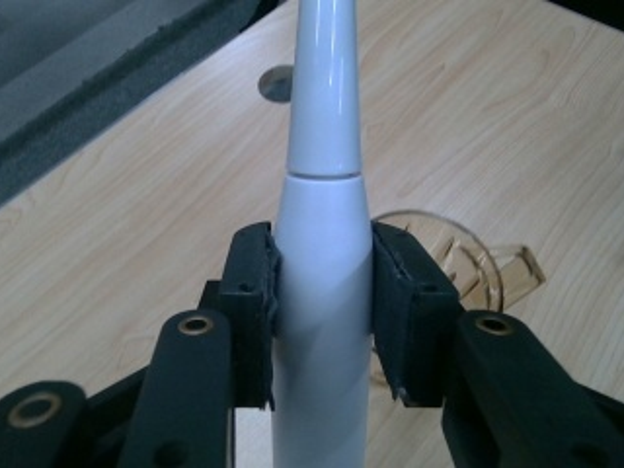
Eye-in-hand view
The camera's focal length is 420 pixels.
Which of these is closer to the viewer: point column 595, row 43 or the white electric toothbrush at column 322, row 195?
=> the white electric toothbrush at column 322, row 195
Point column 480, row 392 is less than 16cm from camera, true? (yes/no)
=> yes
